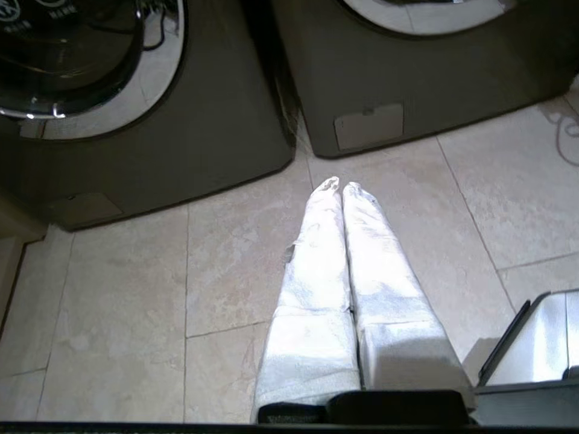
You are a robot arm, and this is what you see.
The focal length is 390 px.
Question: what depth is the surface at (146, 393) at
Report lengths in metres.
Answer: 0.840 m

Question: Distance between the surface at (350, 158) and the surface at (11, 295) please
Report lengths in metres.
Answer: 0.967 m

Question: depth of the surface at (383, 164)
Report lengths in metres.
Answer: 0.996 m

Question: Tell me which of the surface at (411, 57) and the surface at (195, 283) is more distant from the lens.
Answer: the surface at (195, 283)

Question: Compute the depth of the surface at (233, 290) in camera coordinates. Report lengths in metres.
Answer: 0.917 m

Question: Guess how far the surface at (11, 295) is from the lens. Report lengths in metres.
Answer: 1.071 m

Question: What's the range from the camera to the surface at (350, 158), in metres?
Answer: 1.027 m

